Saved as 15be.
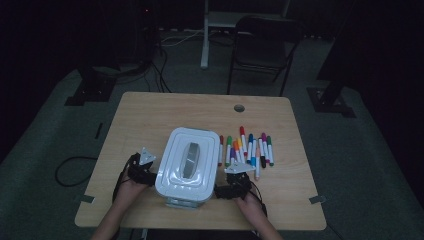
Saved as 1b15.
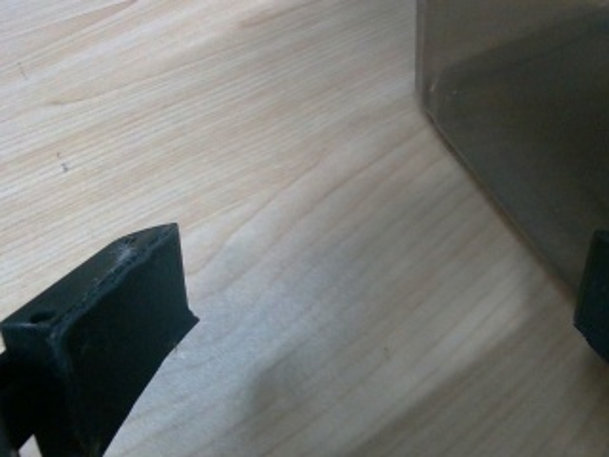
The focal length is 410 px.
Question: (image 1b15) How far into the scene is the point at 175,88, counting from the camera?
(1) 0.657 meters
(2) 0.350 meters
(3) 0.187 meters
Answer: (3) 0.187 meters

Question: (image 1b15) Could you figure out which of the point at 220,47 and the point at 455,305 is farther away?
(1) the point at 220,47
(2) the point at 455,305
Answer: (1) the point at 220,47

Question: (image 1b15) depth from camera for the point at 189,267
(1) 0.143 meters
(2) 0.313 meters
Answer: (1) 0.143 meters

